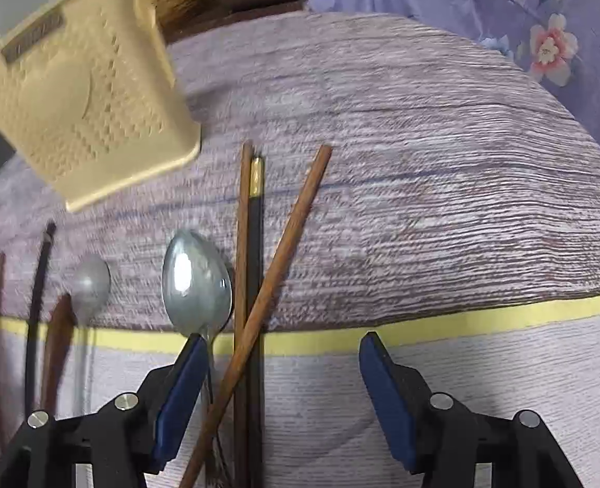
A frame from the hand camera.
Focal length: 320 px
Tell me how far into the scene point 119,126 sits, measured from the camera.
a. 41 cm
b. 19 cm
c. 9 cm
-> b
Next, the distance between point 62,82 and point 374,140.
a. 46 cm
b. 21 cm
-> b
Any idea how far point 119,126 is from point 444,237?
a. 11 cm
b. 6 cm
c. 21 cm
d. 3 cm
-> c
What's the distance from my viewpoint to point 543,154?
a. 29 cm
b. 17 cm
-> b
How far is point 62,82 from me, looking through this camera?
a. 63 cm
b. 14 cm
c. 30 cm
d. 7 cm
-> b
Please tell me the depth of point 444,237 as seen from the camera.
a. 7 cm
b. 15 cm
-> b
